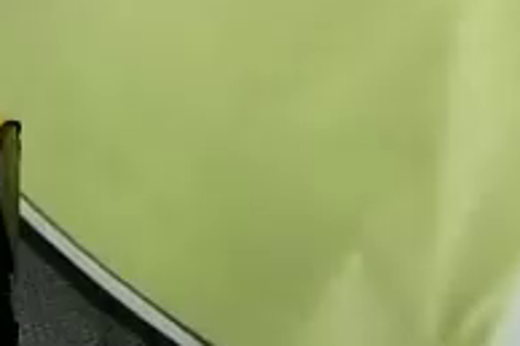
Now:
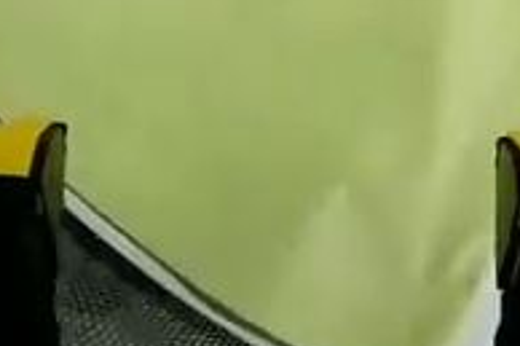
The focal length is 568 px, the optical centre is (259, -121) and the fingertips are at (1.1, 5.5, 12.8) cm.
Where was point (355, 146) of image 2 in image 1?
[363, 218]
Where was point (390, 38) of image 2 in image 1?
[393, 119]
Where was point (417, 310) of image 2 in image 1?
out of view
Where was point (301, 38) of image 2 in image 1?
[309, 122]
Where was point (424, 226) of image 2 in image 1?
[435, 289]
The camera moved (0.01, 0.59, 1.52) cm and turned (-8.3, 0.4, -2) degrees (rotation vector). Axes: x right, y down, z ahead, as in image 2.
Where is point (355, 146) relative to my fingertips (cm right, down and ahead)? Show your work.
Same point in image 1: (363, 218)
Lens distortion: too large to triangulate
Depth ≈ 16.1 cm
Right of the camera ≈ 3.0 cm
Down from the camera ≈ 8.3 cm
From the fingertips = (right, down, depth) - fingertips = (3.0, 8.3, 16.1) - (1.1, 5.5, 12.8) = (1.9, 2.8, 3.3) cm
If I closed now, would that point be between the fingertips? no
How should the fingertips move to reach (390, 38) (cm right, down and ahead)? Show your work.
Same point in image 1: (393, 119)
Lens distortion: too large to triangulate
Depth ≈ 18.1 cm
Right of the camera ≈ 4.3 cm
Down from the camera ≈ 5.3 cm
From the fingertips = (right, down, depth) - fingertips = (4.3, 5.3, 18.1) - (1.1, 5.5, 12.8) = (3.2, -0.2, 5.3) cm
If I closed now, would that point be between the fingertips? no
